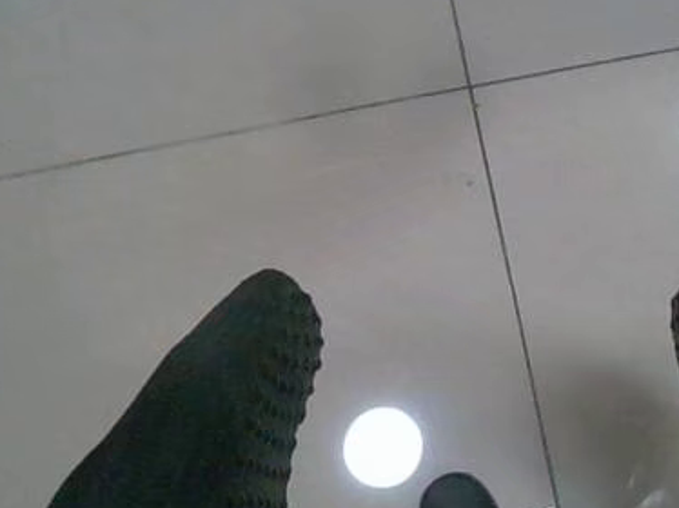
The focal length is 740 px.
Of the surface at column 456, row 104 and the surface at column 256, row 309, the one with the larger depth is the surface at column 456, row 104.
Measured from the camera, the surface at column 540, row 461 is 619mm away.
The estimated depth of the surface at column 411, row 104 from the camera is 698mm.
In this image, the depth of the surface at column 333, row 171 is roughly 696mm.
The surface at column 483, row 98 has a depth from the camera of 692mm.
